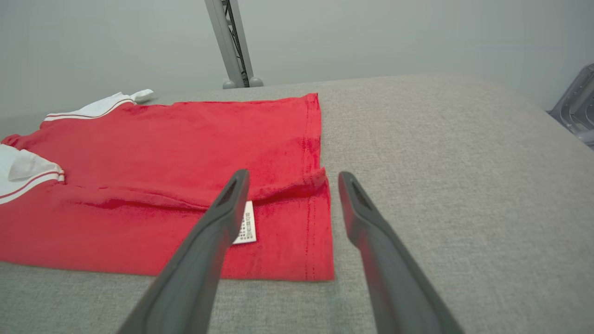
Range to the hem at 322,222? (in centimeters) It's roughly 17.2 centimeters from the lens.
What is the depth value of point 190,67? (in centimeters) About 61.3 centimeters.
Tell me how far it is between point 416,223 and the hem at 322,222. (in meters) They're about 0.071 meters apart.
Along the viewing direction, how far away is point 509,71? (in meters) Point 509,71 sits about 0.611 meters away.
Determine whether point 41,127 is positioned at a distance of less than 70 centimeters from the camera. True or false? True.
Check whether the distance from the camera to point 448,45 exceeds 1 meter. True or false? False.
